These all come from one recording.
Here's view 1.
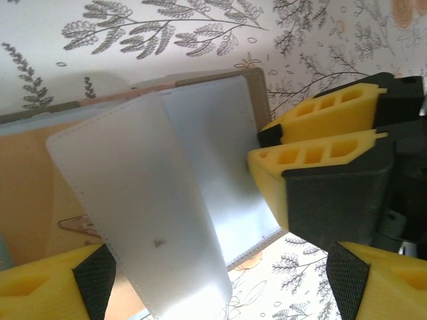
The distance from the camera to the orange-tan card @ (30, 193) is 9.3 cm.
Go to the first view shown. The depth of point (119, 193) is 9.2 cm.
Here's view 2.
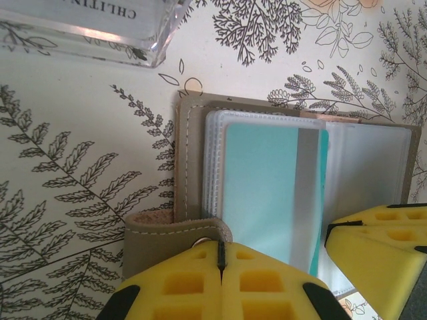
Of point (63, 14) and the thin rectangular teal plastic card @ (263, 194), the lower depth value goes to point (63, 14).
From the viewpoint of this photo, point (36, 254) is 7.5 cm away.
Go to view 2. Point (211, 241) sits 9.0 cm from the camera.
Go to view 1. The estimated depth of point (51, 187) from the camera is 9.6 cm.
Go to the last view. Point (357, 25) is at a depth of 14.0 cm.
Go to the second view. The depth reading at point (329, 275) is 14.3 cm.
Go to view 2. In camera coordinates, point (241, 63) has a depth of 10.5 cm.
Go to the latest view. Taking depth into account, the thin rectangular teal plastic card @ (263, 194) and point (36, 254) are 7.8 cm apart.
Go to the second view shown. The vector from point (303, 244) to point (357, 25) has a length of 12.0 cm.
